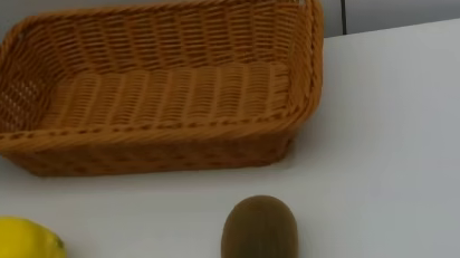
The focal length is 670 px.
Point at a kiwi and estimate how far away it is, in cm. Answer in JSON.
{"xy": [258, 246], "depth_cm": 44.3}
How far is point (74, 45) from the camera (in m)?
0.658
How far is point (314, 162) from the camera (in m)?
0.545
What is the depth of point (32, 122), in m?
0.630
